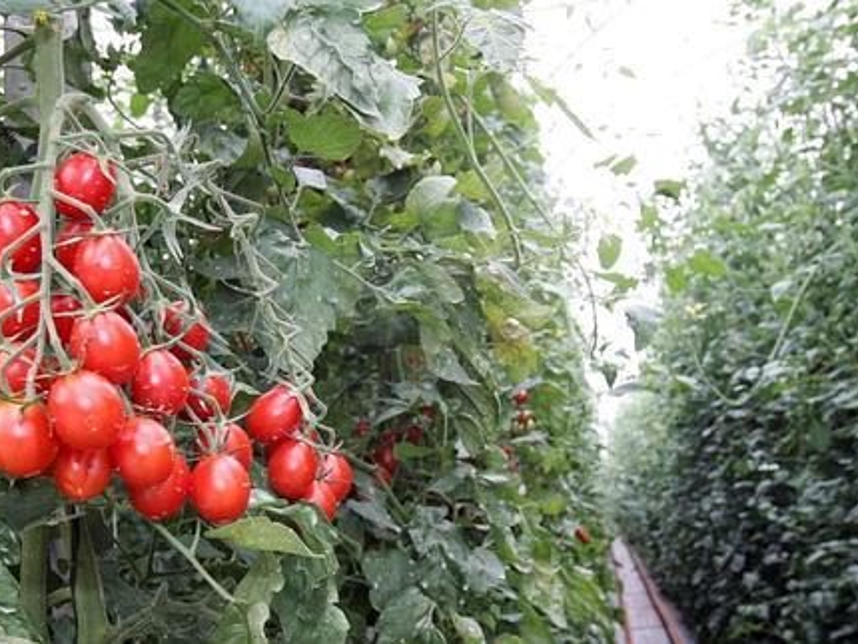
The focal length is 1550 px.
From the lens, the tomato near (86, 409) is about 0.576 m away.
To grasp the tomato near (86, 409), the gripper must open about 0.031 m.
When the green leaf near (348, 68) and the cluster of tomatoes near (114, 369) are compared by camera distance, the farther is the green leaf.
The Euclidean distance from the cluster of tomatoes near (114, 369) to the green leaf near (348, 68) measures 0.219 m.
